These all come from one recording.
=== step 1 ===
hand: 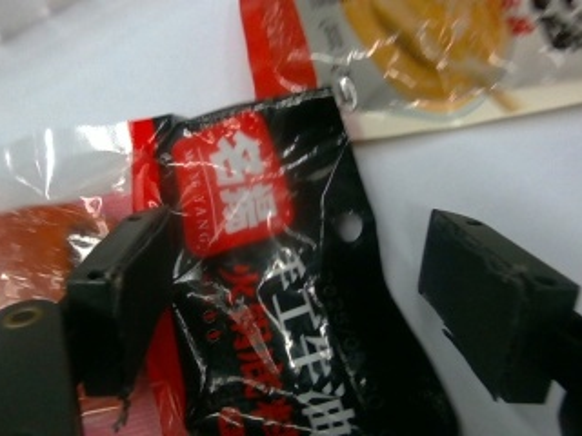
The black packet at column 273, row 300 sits 9.7 centimetres from the camera.
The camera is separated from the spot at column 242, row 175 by 11.4 centimetres.
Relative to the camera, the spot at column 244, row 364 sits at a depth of 9.0 centimetres.
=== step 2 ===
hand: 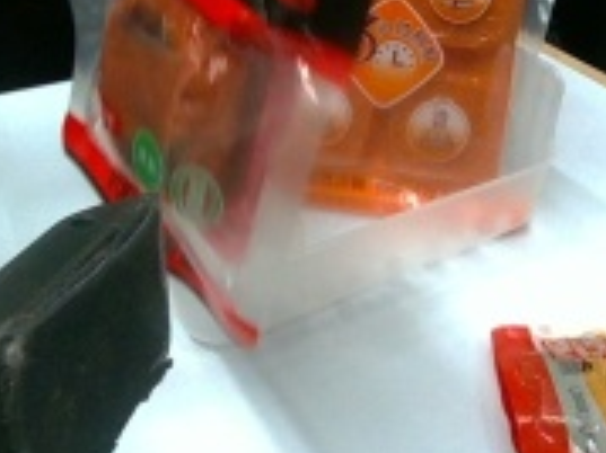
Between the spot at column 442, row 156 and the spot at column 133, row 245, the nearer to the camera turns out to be the spot at column 133, row 245.
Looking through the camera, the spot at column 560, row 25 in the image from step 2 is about 167.0 centimetres away.
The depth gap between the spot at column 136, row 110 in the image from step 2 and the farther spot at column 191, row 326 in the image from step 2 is 14.2 centimetres.
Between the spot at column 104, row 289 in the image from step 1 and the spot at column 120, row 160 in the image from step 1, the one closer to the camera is the spot at column 104, row 289 in the image from step 1.
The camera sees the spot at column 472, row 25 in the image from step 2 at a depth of 40.0 centimetres.
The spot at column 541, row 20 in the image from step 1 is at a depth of 13.4 centimetres.
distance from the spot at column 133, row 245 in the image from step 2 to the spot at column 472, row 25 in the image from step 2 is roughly 35.4 centimetres
